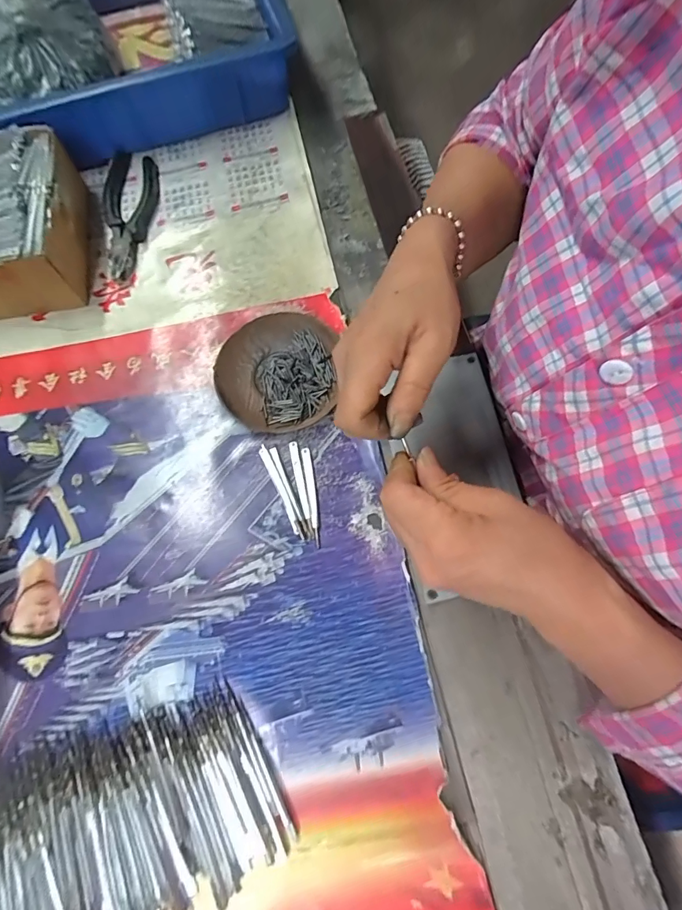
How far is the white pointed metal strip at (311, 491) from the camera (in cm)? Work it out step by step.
Opposite edges: (306, 447), (318, 546)
Real size across the line of sight ≈ 8.5 cm
Apparent size = √((318 − 306)² + (546 − 447)²) = 100 px
Focal length ≈ 440 px
Distance from the camera = focal length × real size ÷ apparent size = 440 × 8.5 ÷ 100 = 37.4 cm
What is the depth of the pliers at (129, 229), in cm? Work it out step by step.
Opposite edges: (125, 152), (125, 283)
Real size across the line of sight ≈ 14.3 cm
Apparent size = 283 − 152 = 131 px
Distance from the camera = focal length × real size ÷ apparent size = 440 × 14.3 ÷ 131 = 48.0 cm
